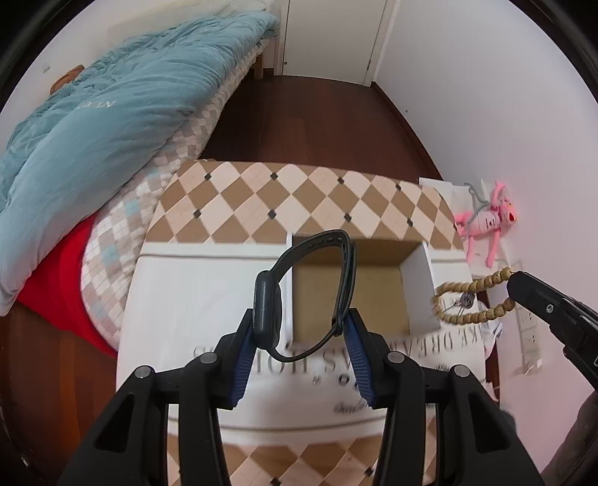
(1) From the camera's point of view, is the black watch more than 70 centimetres away? (Y/N)
Solution: N
